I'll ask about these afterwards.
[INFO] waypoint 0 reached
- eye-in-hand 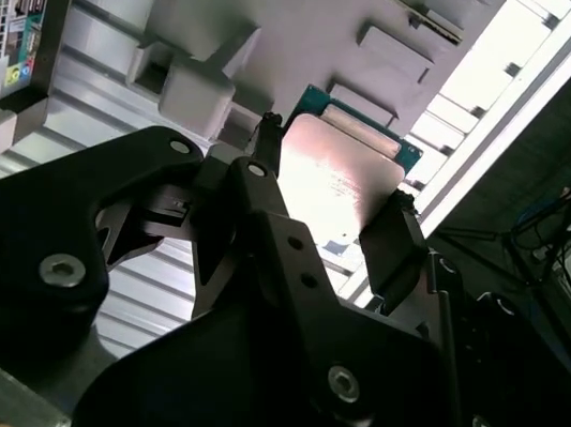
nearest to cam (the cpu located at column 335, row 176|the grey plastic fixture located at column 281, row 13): cpu
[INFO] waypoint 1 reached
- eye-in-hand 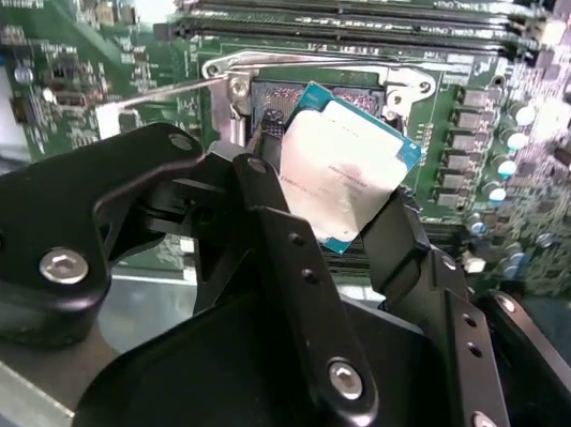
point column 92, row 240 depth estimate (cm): 7
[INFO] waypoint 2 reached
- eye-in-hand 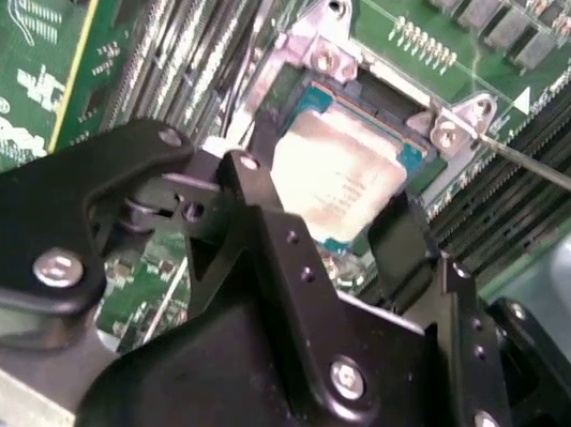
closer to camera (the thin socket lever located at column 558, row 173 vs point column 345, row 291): thin socket lever located at column 558, row 173
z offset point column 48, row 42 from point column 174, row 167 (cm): 4
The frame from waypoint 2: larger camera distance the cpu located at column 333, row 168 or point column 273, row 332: cpu located at column 333, row 168
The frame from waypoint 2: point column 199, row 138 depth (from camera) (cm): 15
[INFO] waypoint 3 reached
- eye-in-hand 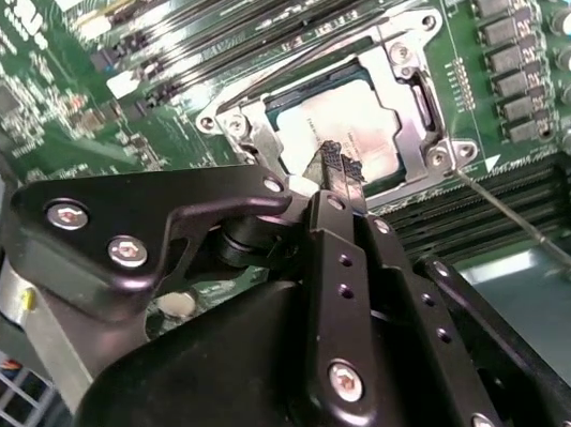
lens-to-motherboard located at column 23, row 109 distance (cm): 18
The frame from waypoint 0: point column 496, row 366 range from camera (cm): 8
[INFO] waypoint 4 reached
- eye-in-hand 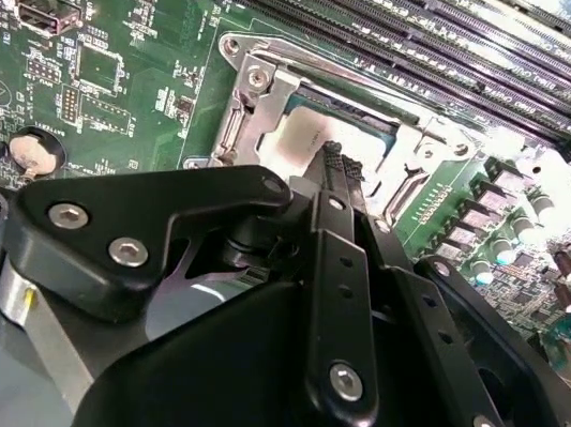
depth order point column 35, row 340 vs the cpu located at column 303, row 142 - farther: cpu located at column 303, row 142
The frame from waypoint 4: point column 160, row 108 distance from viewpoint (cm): 17
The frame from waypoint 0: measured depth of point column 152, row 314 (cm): 49
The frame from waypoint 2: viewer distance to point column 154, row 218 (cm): 10
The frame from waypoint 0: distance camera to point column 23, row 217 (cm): 7
